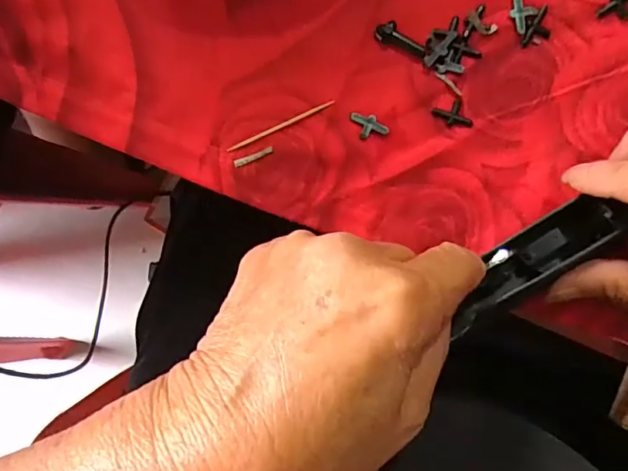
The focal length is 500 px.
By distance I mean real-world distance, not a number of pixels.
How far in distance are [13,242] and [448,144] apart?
744mm

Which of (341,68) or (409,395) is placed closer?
(409,395)

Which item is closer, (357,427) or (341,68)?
(357,427)

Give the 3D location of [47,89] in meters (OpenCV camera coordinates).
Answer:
(-0.153, -0.084, 0.286)

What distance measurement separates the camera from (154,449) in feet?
0.489

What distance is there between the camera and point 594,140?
0.251 meters

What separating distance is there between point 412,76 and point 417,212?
7.2 cm

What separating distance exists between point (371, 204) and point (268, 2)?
0.125 meters

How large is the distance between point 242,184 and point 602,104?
0.190 meters

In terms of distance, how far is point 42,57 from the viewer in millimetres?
286

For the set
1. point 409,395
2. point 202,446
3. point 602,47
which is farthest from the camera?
point 602,47

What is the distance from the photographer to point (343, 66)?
26.8 centimetres

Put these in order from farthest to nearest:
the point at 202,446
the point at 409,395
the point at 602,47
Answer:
1. the point at 602,47
2. the point at 409,395
3. the point at 202,446

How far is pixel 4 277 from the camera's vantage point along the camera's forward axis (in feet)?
2.551

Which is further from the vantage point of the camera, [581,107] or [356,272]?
[581,107]

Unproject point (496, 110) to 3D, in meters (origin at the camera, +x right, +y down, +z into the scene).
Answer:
(0.094, -0.065, 0.258)

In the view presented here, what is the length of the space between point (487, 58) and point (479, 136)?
0.132 feet

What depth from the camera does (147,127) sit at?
11.02 inches

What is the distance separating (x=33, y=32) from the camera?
28.6 cm

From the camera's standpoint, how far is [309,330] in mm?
153

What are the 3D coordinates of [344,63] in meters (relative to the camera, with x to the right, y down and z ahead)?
(0.016, -0.092, 0.268)

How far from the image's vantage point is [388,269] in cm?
15.5

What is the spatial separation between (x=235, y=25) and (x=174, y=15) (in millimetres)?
35
